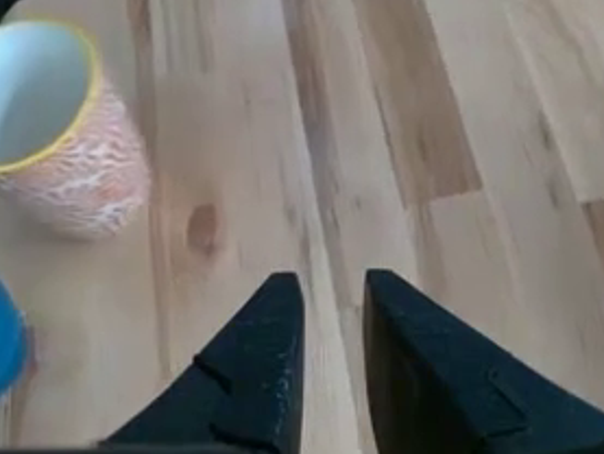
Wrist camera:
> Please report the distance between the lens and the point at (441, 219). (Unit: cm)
37.5 cm
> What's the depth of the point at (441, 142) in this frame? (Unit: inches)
15.5 in
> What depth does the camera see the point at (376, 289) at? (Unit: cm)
10.0 cm
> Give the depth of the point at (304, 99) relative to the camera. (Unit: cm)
41.8 cm
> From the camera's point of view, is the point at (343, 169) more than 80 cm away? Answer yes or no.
No
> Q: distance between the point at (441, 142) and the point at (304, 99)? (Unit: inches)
3.3 in
